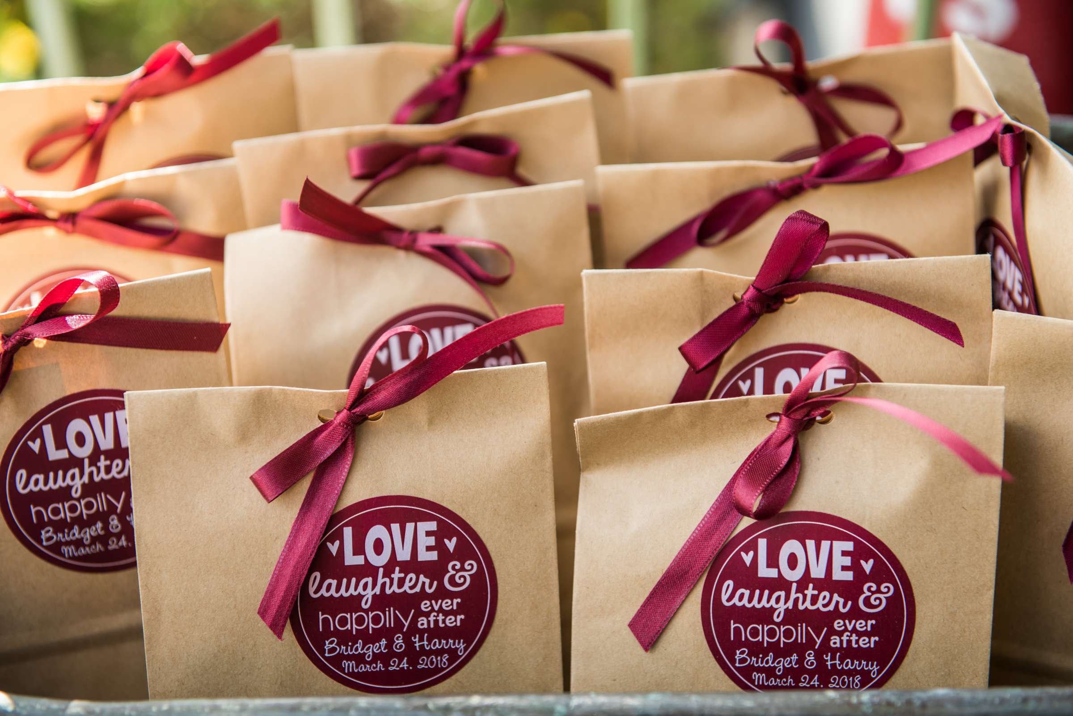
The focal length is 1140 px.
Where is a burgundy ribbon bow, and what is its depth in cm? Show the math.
Location: (816, 176)
Endpoints: (626, 263), (999, 118)
Size in the image = √((999 - 626)² + (263 - 118)²) = 400 px
True size ≈ 11.2 cm
Distance from the camera = focal length · true size / size in the image = 1140 · 11.2 / 400 = 31.9 cm
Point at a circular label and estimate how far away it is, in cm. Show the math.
Location: (808, 606)
Endpoints: (701, 599), (915, 614)
Size in the image = √((915 - 701)² + (614 - 599)²) = 215 px
True size ≈ 4.9 cm
Distance from the camera = focal length · true size / size in the image = 1140 · 4.9 / 215 = 26.0 cm
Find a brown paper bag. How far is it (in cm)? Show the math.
Location: (421, 303)
Endpoints: (228, 287), (582, 323)
Size in the image = √((582 - 228)² + (323 - 287)²) = 356 px
True size ≈ 10.0 cm
Distance from the camera = focal length · true size / size in the image = 1140 · 10.0 / 356 = 32.0 cm
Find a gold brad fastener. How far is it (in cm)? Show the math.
Location: (331, 414)
Endpoints: (317, 415), (383, 416)
Size in the image = √((383 - 317)² + (416 - 415)²) = 66 px
True size ≈ 1.6 cm
Distance from the camera = focal length · true size / size in the image = 1140 · 1.6 / 66 = 27.6 cm
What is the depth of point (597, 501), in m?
0.269
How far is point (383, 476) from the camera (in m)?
0.270
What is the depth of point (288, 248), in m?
0.319
